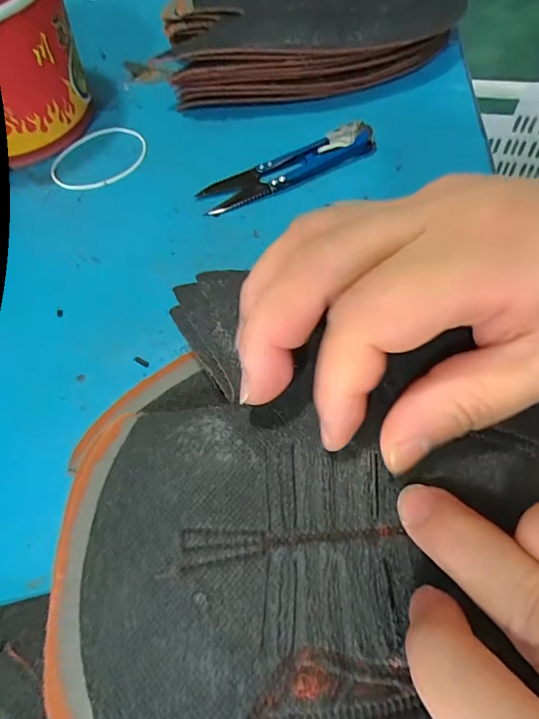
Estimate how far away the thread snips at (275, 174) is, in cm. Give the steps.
Edge pixels: (205, 213), (373, 138)
Physical size ≈ 10.4 cm
Size in pixels = √((373 − 205)² + (213 − 138)²) = 184 px
Focal length ≈ 480 px
Distance from the camera = focal length × physical size / size in pixels = 480 × 10.4 / 184 = 27.1 cm
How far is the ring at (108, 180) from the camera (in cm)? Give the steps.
Edge pixels: (50, 175), (146, 142)
Physical size ≈ 6.2 cm
Size in pixels = √((146 − 50)² + (175 − 142)²) = 102 px
Distance from the camera = focal length × physical size / size in pixels = 480 × 6.2 / 102 = 29.2 cm
